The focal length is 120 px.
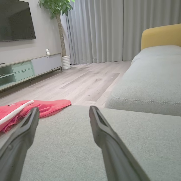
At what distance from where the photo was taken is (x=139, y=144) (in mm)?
263

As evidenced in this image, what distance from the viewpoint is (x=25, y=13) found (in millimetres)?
2399

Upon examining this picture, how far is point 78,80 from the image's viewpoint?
2297 mm

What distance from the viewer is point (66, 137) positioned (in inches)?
11.38

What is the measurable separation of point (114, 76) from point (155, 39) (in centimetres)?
107.1

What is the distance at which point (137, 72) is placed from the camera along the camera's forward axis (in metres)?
0.905

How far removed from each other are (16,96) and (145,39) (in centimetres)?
255.1

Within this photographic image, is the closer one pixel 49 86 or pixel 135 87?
pixel 135 87

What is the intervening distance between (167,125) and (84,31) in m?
3.971

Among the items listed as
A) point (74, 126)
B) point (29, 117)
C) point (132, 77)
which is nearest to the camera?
point (29, 117)

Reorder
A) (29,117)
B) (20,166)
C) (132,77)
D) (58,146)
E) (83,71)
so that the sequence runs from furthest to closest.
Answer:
(83,71) → (132,77) → (58,146) → (29,117) → (20,166)

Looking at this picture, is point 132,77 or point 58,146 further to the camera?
point 132,77

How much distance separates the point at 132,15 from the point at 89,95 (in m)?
2.777

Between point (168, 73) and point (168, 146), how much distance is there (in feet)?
1.980

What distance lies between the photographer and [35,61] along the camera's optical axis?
7.725ft

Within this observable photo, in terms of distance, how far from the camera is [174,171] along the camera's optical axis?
0.207m

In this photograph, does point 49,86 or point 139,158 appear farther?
point 49,86

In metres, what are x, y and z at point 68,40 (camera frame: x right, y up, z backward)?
(-0.719, 1.614, -4.054)

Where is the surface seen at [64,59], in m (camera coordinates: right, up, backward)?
(-0.718, 0.854, -3.432)

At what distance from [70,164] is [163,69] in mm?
859

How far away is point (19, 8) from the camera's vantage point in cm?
227.1

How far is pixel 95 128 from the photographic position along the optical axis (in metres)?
0.090

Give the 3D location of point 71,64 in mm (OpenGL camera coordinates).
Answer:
(-655, 878, -4301)
